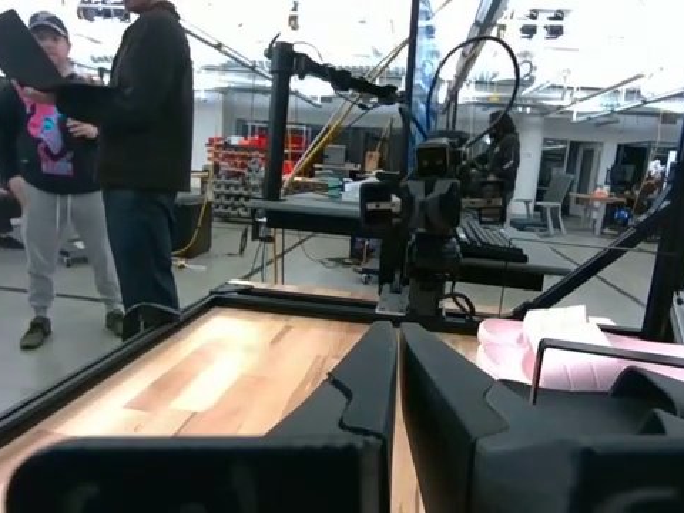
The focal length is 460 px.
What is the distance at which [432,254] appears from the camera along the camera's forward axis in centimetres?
75.0

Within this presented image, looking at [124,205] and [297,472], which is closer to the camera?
[297,472]

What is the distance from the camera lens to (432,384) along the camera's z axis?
0.243 ft

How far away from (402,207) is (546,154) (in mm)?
4483

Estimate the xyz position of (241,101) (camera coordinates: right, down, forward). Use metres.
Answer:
(-0.946, -1.460, 4.380)

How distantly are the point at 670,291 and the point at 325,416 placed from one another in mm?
767

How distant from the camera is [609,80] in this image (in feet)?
14.090

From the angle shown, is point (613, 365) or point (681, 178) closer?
point (613, 365)

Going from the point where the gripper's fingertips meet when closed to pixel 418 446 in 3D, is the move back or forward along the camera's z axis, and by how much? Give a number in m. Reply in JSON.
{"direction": "back", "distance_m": 0.026}

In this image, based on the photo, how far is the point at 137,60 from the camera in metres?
1.475

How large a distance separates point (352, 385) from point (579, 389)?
1.394 ft

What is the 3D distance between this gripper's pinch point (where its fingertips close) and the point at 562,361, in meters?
0.385

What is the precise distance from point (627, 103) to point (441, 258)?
15.213 feet

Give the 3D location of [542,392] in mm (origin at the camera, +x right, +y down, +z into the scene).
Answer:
(184, 125, 416)

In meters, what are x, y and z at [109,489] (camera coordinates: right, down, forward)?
(-0.018, 0.018, 0.036)

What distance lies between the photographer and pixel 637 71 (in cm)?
423.3

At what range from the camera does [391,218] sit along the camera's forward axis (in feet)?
2.069

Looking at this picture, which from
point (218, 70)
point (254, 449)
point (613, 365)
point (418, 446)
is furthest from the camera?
point (218, 70)

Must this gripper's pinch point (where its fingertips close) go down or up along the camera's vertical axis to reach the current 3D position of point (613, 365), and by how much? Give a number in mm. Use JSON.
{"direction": "down", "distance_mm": 82}

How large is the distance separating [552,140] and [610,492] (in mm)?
5042

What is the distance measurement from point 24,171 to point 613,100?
4.751 m

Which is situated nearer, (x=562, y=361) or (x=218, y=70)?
(x=562, y=361)

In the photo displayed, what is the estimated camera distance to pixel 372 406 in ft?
0.213

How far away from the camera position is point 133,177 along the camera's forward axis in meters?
1.556

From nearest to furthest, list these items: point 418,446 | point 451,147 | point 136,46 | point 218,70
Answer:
point 418,446, point 451,147, point 136,46, point 218,70

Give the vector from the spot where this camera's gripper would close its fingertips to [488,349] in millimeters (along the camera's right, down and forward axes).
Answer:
(152, 86, 408)

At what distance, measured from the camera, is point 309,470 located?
3.5 cm
